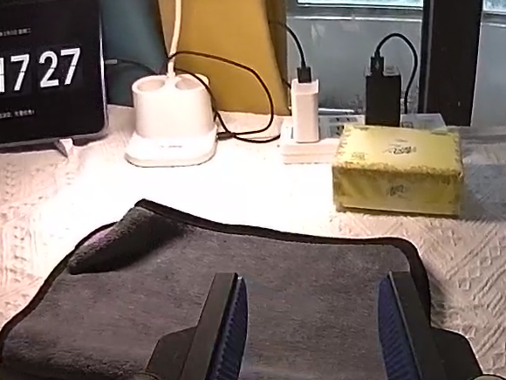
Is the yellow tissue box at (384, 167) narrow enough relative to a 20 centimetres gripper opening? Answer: yes
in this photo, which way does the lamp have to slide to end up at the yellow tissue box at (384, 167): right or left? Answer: right
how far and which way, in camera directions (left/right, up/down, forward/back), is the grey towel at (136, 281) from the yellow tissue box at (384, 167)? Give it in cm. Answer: left 20.3 centimetres, then down 8.8 centimetres, then back 8.0 centimetres
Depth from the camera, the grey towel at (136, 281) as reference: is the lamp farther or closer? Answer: farther
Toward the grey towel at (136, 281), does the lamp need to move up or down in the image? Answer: down
